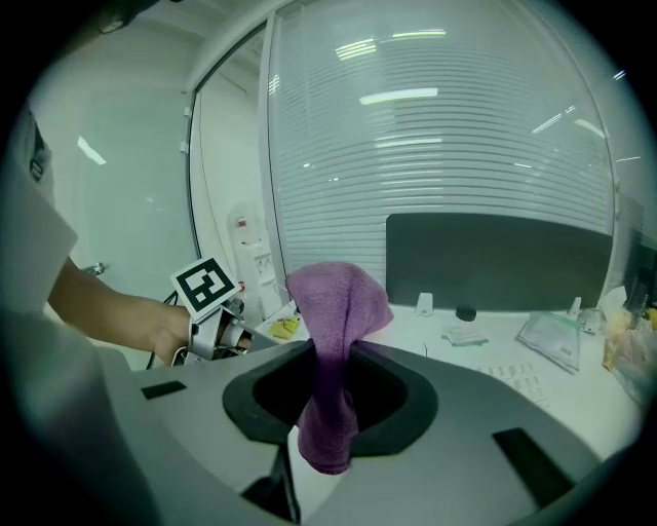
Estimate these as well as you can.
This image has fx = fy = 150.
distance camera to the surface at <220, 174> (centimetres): 119.5
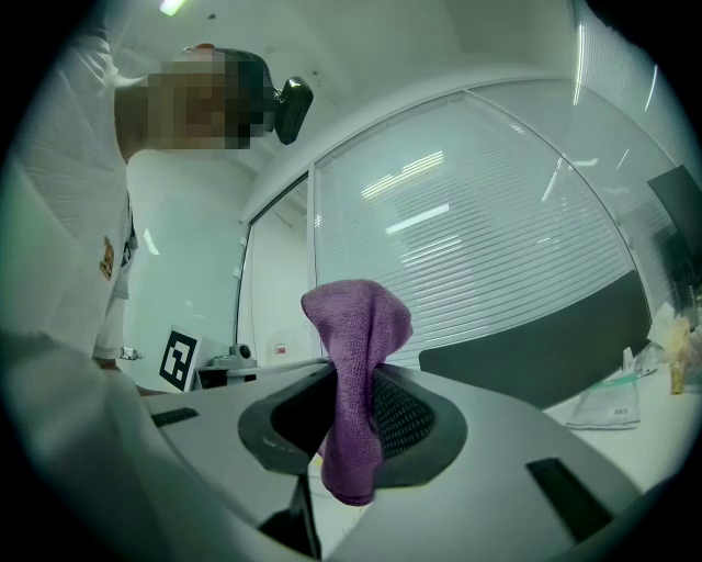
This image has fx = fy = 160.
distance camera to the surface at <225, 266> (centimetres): 121.6
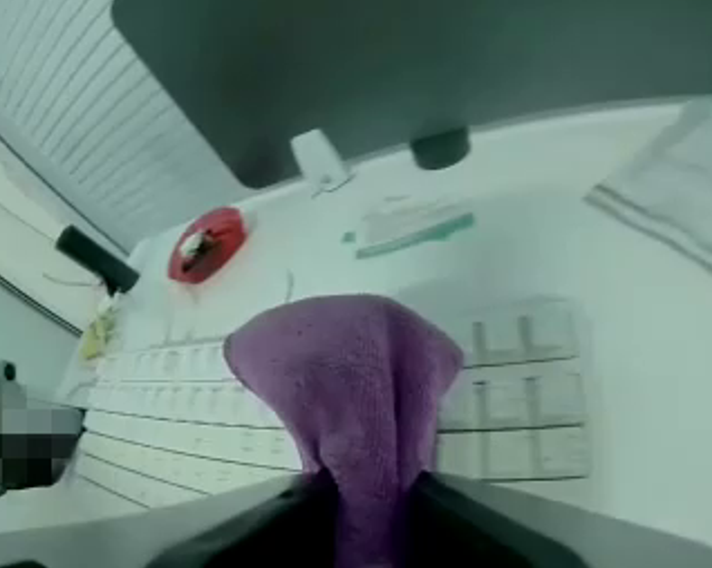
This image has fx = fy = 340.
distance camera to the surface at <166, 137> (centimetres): 39.7
